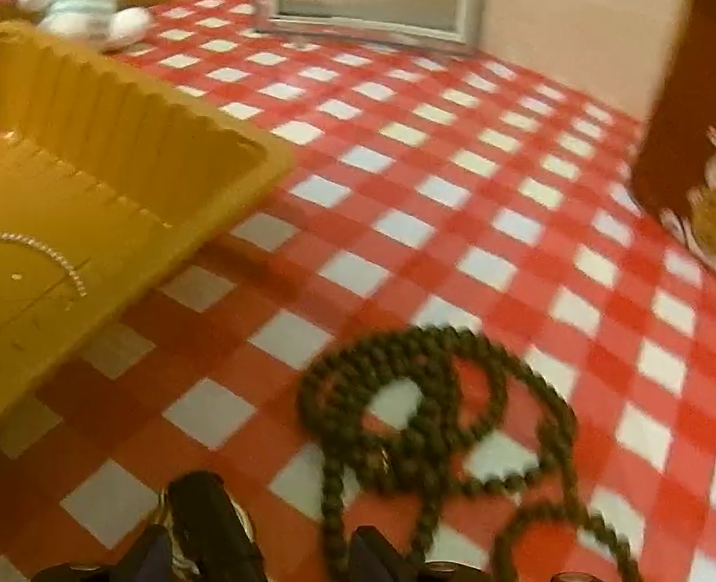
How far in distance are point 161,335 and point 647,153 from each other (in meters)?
0.351

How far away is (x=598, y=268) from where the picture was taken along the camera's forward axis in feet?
1.140

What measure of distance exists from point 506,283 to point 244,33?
409 millimetres

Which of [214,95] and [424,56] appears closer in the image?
[214,95]

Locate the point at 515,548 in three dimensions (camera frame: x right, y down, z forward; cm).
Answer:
(6.1, 9.1, 20.4)

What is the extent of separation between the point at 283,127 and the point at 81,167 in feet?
0.496

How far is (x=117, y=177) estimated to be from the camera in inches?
12.48

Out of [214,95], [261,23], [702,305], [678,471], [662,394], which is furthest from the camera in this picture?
[261,23]

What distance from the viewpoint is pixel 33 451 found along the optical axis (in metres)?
0.200

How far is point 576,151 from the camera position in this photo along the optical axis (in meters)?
0.473

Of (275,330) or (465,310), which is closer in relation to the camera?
(275,330)

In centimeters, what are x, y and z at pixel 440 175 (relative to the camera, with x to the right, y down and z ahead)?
(5.6, -7.7, 39.9)

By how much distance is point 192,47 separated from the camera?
0.535 meters

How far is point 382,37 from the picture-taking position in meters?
0.576

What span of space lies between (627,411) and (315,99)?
0.326m

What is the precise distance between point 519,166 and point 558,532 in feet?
0.935

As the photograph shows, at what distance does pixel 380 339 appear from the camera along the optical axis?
26.7 cm

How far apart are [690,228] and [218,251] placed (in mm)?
316

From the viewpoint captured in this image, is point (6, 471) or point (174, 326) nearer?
point (6, 471)

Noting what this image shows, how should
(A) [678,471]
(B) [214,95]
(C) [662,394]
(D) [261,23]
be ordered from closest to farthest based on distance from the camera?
(A) [678,471] → (C) [662,394] → (B) [214,95] → (D) [261,23]

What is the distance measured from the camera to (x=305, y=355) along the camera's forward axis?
0.261 meters

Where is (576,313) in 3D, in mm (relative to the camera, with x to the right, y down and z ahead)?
(117, 8, 312)

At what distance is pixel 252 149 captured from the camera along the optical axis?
0.290 metres
